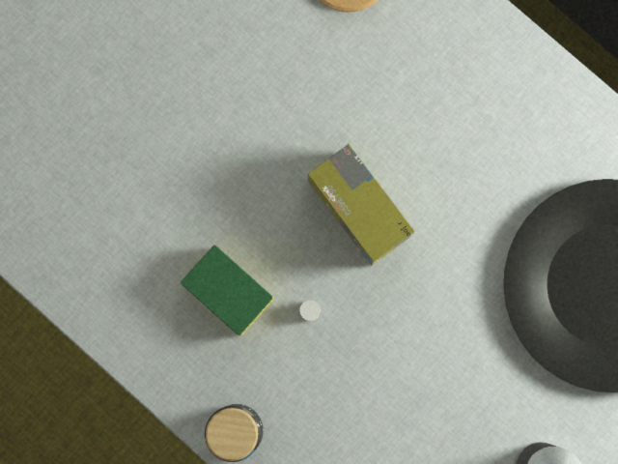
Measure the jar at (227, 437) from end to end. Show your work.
Physical span ~ 6.9 cm
Opposite edges: (212, 453), (254, 411)
Span in the image = sqrt((254 - 212)**2 + (453 - 411)**2) = 59 px
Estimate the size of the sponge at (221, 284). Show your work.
Physical span ~ 9.9 cm
Opposite edges: (197, 263), (257, 317)
Span in the image = sqrt((257 - 197)**2 + (317 - 263)**2) = 81 px
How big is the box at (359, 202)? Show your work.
Physical span ~ 13.4 cm
Opposite edges: (326, 159), (393, 248)
Span in the image = sqrt((393 - 326)**2 + (248 - 159)**2) = 111 px
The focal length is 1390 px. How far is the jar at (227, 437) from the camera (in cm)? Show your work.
Depth = focal length * physical span / span in the image = 1390 * 6.9 / 59 = 162.6 cm
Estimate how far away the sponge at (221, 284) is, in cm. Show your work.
Depth = focal length * physical span / span in the image = 1390 * 9.9 / 81 = 169.9 cm
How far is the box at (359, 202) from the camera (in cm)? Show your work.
Depth = focal length * physical span / span in the image = 1390 * 13.4 / 111 = 167.8 cm
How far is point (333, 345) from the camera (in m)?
1.716
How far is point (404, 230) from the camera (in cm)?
165.9
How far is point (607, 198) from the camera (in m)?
1.718
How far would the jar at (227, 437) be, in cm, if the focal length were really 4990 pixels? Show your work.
Depth = focal length * physical span / span in the image = 4990 * 6.9 / 59 = 583.6 cm
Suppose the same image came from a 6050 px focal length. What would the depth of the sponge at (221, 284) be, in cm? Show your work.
Depth = focal length * physical span / span in the image = 6050 * 9.9 / 81 = 739.4 cm
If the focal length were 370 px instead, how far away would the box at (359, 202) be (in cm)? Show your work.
Depth = focal length * physical span / span in the image = 370 * 13.4 / 111 = 44.7 cm
